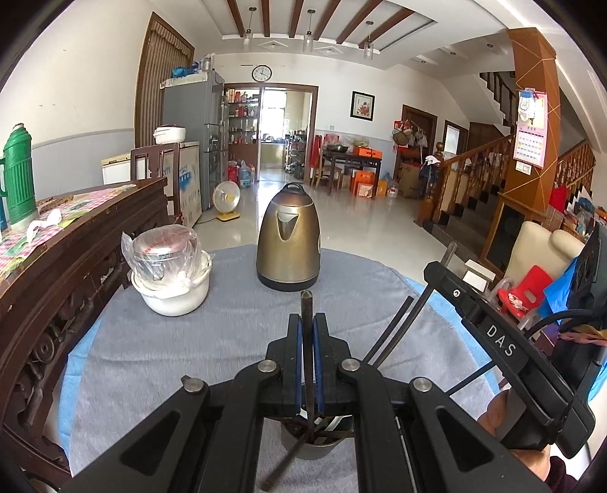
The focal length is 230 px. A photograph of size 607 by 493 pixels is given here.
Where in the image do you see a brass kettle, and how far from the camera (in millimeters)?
[287,239], 484 millimeters

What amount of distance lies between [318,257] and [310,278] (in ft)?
0.169

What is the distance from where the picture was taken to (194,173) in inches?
83.43

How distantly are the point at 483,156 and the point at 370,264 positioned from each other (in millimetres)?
3325

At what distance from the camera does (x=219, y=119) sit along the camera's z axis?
2.739 metres

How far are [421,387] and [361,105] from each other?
494.0 centimetres

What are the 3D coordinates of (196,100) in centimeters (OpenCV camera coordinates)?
(-123.8, -186.1, 203.8)

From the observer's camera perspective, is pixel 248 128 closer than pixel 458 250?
No

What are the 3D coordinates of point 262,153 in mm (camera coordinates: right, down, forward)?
(-856, -2264, 4503)

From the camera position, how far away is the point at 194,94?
1988 millimetres

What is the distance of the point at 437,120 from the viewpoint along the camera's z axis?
12.764 ft

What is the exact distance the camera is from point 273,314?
467 mm

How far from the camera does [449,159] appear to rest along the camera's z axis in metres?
2.377

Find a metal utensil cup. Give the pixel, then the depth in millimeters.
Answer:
(311, 443), 178 millimeters

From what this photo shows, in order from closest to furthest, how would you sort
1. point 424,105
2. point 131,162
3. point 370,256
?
point 131,162
point 370,256
point 424,105

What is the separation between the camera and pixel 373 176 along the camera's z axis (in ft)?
12.899

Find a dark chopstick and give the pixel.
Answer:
[307, 303]

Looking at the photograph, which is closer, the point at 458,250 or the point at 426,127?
the point at 458,250

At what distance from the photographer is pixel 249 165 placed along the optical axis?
4.198 m

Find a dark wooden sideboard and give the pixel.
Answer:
(57, 258)

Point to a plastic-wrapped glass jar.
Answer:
[169, 273]

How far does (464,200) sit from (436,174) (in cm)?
67.3

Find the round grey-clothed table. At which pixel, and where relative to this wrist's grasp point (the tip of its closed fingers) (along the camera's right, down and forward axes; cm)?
(152,341), offset (-28.4, 11.9, 22.4)
